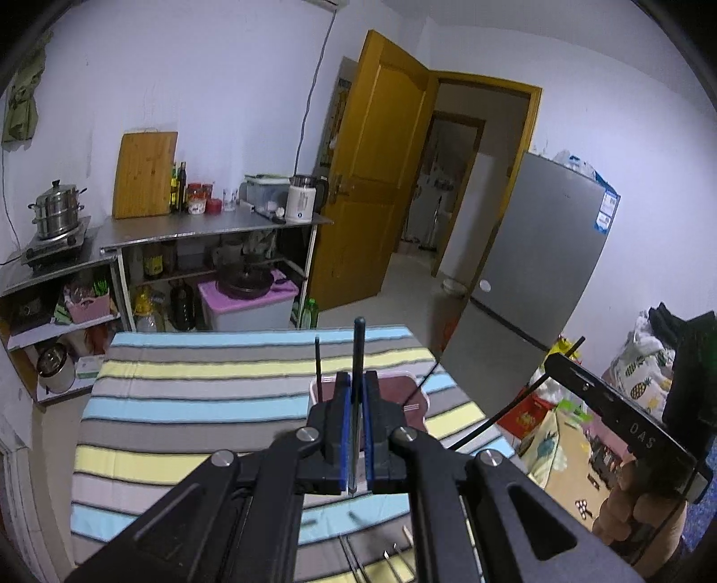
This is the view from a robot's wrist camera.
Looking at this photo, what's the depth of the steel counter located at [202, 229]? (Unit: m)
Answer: 1.006 meters
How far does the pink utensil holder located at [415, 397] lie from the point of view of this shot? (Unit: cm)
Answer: 35.8 centimeters
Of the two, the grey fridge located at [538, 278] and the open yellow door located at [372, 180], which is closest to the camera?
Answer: the grey fridge
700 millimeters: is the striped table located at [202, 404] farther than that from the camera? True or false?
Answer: false
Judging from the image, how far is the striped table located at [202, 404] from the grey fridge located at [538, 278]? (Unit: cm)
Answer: 125.3 centimeters
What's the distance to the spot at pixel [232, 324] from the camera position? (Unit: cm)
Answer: 132.6 centimeters
